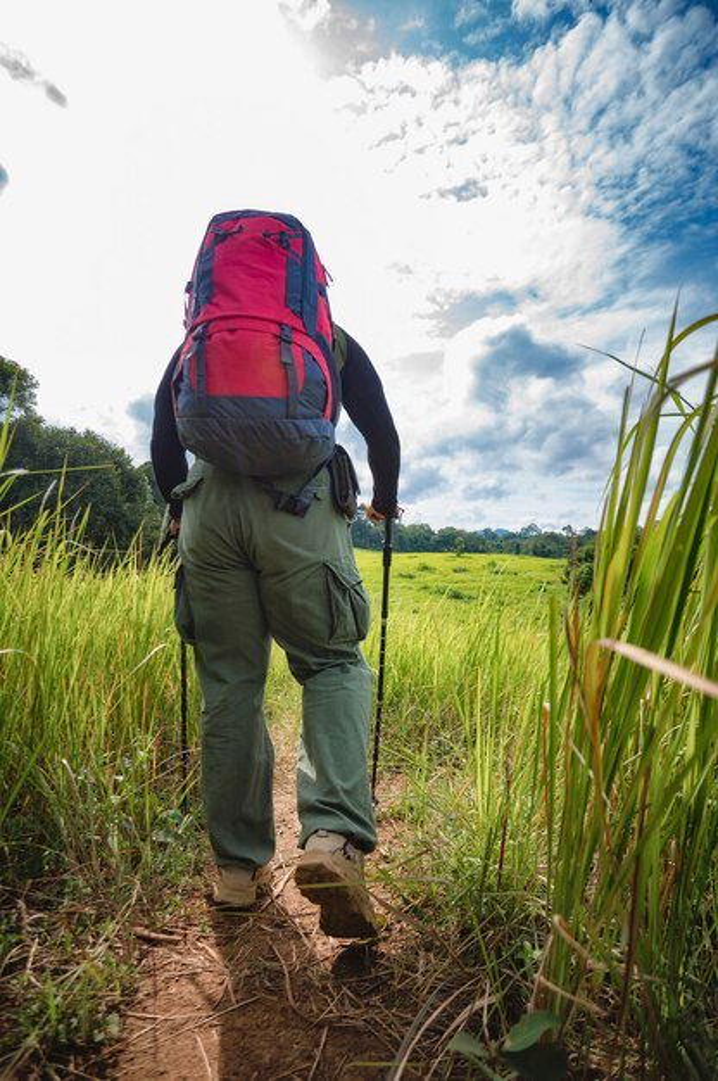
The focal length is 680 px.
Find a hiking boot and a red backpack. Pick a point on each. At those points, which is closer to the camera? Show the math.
Hiking boot: pixel (337, 885), depth ≈ 120.5 cm
Red backpack: pixel (256, 349), depth ≈ 155.9 cm
Depths: 120.5 < 155.9
Closer to the camera: hiking boot
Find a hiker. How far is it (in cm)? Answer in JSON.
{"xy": [308, 617], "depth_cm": 159.4}
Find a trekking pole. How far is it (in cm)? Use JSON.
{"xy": [183, 710], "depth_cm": 205.4}
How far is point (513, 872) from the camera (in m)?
1.307
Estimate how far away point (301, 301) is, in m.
1.654
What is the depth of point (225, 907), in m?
1.611
